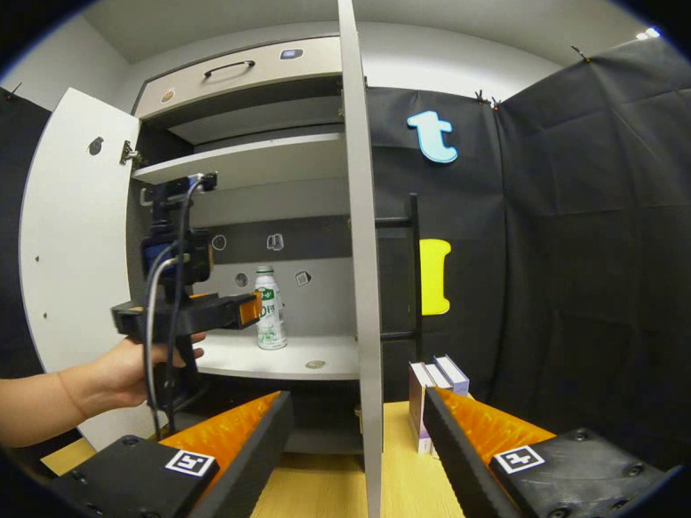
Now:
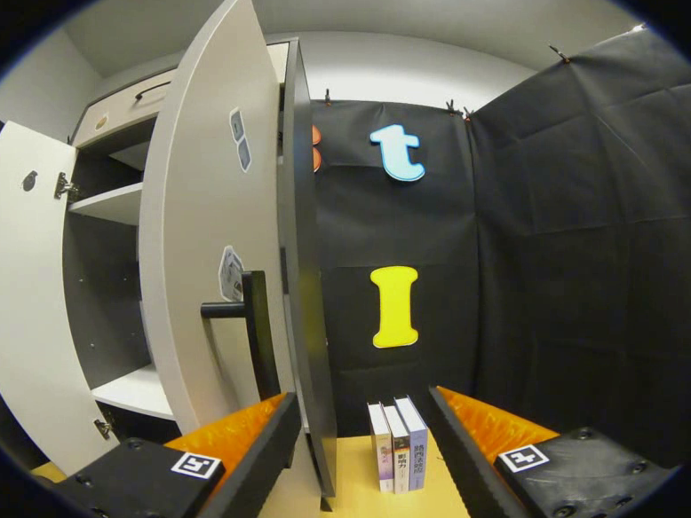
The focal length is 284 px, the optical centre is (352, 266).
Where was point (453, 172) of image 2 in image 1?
[483, 156]
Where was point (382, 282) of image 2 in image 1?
[419, 253]
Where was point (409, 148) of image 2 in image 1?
[443, 133]
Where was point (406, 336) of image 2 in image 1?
[439, 305]
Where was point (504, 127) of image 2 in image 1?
[530, 117]
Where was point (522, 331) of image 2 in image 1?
[544, 304]
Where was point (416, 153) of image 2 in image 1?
[449, 137]
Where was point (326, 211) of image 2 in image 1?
hidden
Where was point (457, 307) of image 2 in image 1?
[486, 280]
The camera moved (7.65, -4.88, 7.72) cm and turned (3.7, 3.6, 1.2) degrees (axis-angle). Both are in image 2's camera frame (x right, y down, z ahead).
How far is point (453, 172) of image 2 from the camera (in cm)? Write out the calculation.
In image 1: (483, 156)
Lens distortion: too large to triangulate
Depth by eye ~ 96.2 cm
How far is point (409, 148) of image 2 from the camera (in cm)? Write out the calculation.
In image 1: (443, 133)
Lens distortion: too large to triangulate
Depth by eye ~ 94.9 cm
